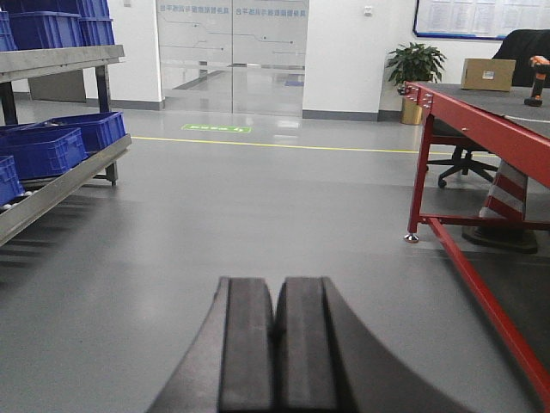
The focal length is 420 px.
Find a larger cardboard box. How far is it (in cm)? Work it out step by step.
Position in the image: (482, 73)
Endpoints: (462, 73), (512, 75)
Size in pixels = √((512 - 462)² + (75 - 73)²) = 50 px
Real size ≈ 25.8 cm
Distance from the camera = focal length · real size / size in pixels = 420 · 25.8 / 50 = 216.7 cm
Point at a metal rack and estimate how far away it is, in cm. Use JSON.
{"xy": [20, 64], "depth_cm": 156.8}
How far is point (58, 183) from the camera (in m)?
1.85
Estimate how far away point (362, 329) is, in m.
0.09
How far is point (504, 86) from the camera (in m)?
2.20
